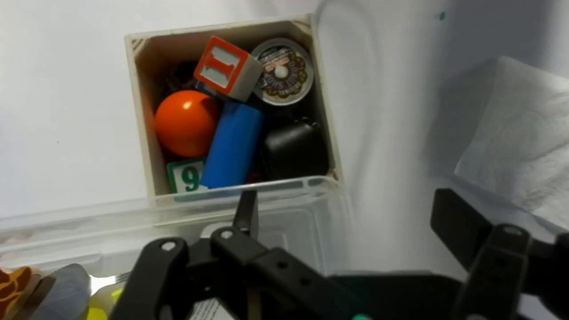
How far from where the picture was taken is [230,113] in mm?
220

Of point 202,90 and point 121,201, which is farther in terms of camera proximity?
point 121,201

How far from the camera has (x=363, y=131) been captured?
0.291 metres

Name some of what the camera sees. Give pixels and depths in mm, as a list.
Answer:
- orange ball [184, 126]: 220 mm
- blue cylinder [233, 142]: 220 mm
- black case [295, 149]: 233 mm
- red-edged letter block [222, 66]: 204 mm
- coffee pod [284, 73]: 235 mm

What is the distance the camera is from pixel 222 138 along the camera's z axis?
0.221m

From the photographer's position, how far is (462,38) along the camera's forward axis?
303 millimetres

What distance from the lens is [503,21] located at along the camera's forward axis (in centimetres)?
30.7

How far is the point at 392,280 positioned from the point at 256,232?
2.62 inches

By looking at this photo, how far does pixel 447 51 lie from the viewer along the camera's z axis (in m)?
0.301

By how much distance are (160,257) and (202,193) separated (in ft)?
0.381

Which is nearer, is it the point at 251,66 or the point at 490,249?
the point at 490,249

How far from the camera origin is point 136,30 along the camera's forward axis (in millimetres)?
282

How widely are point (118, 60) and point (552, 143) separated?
0.393 meters

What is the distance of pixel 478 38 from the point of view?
11.96 inches

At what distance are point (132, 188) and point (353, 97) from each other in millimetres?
205

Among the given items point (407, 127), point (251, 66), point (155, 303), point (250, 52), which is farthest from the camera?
point (407, 127)

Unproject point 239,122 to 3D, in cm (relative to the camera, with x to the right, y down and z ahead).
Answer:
(-3.2, -2.7, 22.0)

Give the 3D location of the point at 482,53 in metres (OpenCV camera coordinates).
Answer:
(0.181, -0.102, 0.303)
